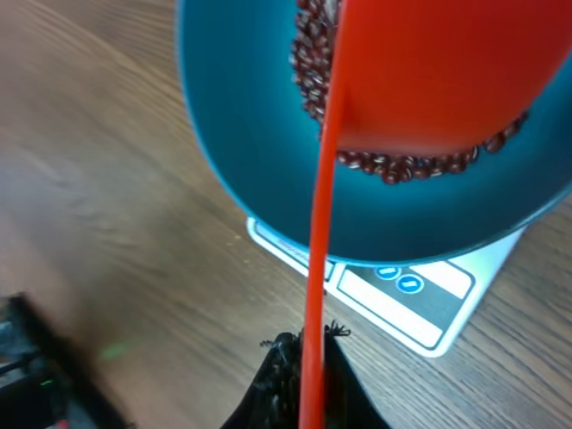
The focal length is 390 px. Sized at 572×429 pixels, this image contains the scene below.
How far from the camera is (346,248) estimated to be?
0.459 feet

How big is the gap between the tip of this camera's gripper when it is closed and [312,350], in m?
0.028

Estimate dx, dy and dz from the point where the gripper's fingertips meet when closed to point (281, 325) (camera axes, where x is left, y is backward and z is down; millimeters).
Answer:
(10, -197, 49)

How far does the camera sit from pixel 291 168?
0.182 m

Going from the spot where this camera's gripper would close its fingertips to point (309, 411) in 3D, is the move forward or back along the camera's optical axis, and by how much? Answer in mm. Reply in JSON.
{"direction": "back", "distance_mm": 31}

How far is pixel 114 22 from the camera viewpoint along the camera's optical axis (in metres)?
0.356

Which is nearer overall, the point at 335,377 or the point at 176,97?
the point at 335,377

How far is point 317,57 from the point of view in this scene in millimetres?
188

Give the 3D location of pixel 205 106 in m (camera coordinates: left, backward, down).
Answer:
(0.035, -0.173, -0.048)

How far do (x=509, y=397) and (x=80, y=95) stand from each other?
44.4 centimetres

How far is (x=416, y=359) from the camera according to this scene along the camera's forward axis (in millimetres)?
234

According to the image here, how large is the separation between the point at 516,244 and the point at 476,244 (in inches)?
4.16

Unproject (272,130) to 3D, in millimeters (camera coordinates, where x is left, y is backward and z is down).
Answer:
(6, -189, -41)

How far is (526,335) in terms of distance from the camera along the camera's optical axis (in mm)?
196

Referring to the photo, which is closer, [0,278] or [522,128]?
[522,128]

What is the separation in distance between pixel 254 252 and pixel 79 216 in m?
0.245

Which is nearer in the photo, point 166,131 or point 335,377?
point 335,377

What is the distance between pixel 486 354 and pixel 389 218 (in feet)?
0.377

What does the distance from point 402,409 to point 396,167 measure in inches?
6.44

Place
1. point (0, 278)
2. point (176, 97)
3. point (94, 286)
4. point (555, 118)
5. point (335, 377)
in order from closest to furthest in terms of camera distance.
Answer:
1. point (335, 377)
2. point (555, 118)
3. point (176, 97)
4. point (94, 286)
5. point (0, 278)

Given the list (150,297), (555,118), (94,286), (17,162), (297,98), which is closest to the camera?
(555,118)

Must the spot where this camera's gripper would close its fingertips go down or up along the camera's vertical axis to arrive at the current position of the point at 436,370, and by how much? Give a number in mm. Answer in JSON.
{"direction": "down", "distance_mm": 60}

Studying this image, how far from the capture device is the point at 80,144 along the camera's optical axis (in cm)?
41.5

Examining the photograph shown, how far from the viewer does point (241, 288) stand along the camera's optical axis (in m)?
0.311

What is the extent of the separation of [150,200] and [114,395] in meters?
0.242

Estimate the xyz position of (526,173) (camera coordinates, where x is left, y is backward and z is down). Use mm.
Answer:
(-89, -136, -15)

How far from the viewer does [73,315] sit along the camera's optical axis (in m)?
0.476
